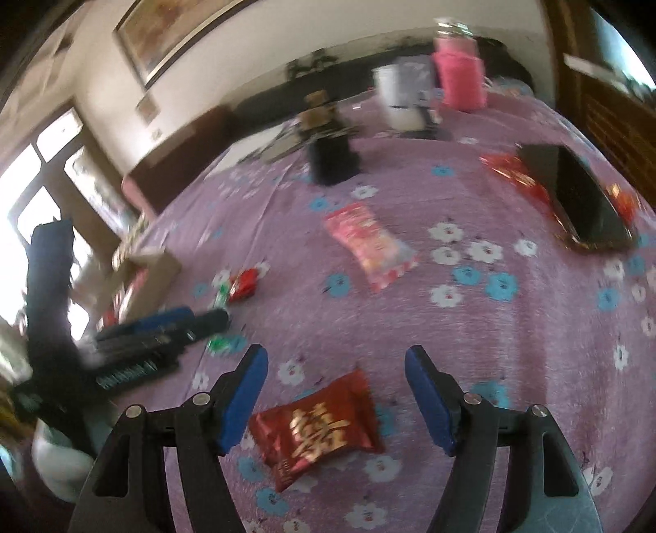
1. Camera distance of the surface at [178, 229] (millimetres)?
about 394 mm
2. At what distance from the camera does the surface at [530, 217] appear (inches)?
about 6.3 in
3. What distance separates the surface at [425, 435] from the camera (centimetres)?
about 10.7 cm
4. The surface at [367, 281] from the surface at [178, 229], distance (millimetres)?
about 388 mm
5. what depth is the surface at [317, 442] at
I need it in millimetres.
about 106 mm
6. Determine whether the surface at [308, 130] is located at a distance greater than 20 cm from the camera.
yes
